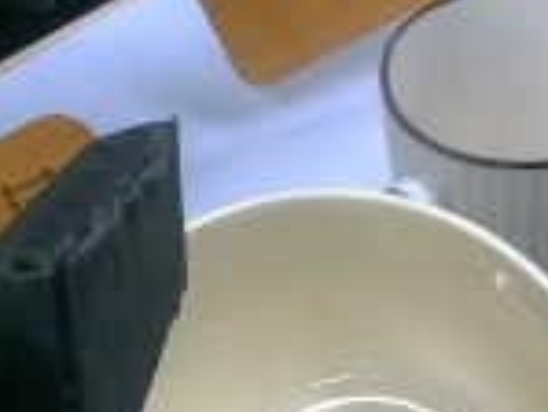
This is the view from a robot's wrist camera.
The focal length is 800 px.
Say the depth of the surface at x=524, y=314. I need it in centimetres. 14.5 centimeters.
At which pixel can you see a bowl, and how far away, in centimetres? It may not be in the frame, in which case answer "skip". x=321, y=391, 19.8 centimeters
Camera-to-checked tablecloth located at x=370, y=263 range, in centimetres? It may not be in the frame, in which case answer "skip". skip
